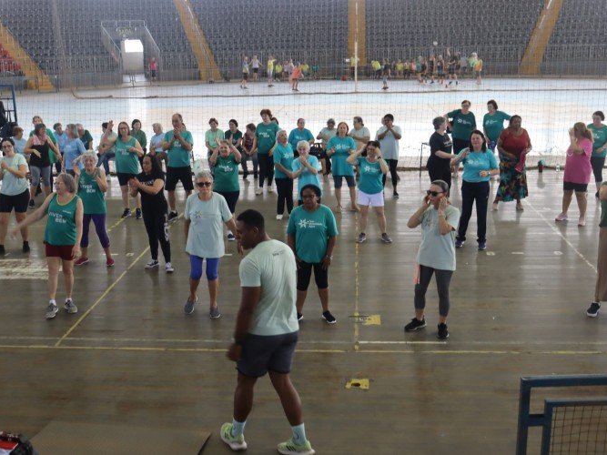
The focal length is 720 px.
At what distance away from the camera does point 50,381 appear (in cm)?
632

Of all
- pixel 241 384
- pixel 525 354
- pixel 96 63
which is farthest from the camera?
pixel 96 63

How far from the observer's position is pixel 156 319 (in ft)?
25.6

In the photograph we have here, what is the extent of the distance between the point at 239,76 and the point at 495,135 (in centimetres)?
2452

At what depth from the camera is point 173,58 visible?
36.8 m

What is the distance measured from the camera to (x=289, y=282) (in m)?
4.90

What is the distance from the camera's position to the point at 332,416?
5.66 m

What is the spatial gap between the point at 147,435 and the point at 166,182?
7.35m

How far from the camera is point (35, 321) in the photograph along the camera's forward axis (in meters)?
7.75

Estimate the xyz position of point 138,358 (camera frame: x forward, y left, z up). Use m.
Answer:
(6.81, 1.57, -1.25)

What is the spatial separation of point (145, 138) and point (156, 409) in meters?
8.82

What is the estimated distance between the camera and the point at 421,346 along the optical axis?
275 inches

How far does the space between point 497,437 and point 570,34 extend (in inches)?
1429

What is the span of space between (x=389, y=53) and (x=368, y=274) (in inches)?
1182

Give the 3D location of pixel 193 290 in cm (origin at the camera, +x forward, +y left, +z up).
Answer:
(789, 121, -70)

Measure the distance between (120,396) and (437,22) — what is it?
114ft

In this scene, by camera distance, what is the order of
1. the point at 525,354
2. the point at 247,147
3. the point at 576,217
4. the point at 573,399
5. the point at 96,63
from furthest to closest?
the point at 96,63 → the point at 247,147 → the point at 576,217 → the point at 525,354 → the point at 573,399

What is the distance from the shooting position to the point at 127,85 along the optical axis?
115ft

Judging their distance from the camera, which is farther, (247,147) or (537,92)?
(537,92)

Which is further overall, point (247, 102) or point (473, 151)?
point (247, 102)

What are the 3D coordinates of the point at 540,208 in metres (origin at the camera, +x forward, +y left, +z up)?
(12.62, -4.13, 0.33)

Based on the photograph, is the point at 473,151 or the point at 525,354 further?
the point at 473,151

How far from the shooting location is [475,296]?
8.38m
